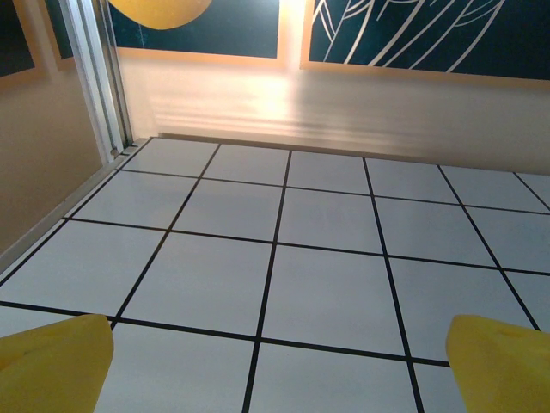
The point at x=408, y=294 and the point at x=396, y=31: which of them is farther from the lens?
point at x=396, y=31

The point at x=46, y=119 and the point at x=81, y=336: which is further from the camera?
point at x=46, y=119

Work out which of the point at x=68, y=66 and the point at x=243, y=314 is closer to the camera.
point at x=243, y=314

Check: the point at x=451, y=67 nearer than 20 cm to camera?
no

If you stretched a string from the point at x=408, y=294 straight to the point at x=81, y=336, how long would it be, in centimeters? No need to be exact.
24

